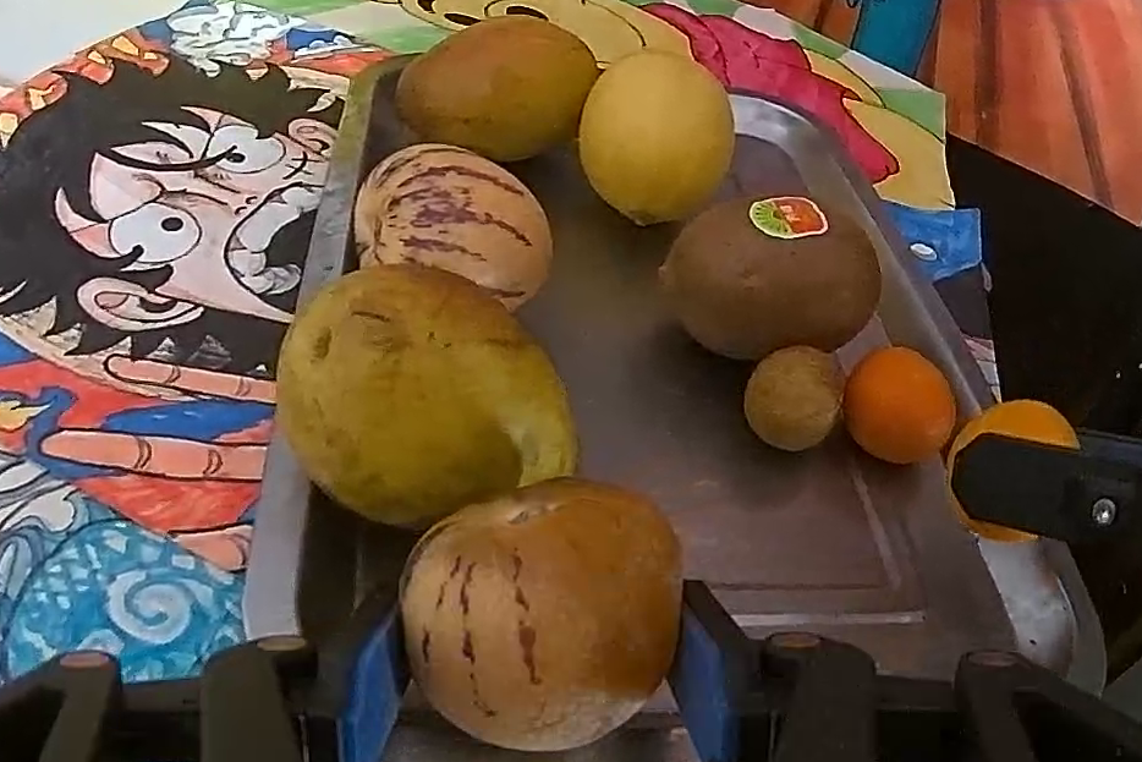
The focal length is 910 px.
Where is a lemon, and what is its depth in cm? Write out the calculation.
Pixel: (655, 135)
Edge pixels: (578, 146), (734, 128)
Apparent size = sqrt((734 - 578)^2 + (146 - 128)^2) = 157 px
True size: about 5.3 cm
Distance from the camera = focal length * true size / apparent size = 910 * 5.3 / 157 = 30.7 cm
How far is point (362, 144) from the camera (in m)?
0.301
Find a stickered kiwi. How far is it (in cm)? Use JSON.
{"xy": [770, 280], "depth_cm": 23.8}
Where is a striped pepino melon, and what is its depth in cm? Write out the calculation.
Pixel: (450, 228)
Edge pixels: (358, 191), (553, 249)
Apparent size = sqrt((553 - 358)^2 + (249 - 191)^2) = 203 px
True size: about 5.3 cm
Distance from the camera = focal length * true size / apparent size = 910 * 5.3 / 203 = 23.8 cm
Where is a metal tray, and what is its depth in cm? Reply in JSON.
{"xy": [788, 515], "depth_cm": 23.1}
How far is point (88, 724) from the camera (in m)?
0.077
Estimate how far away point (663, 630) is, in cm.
12.7
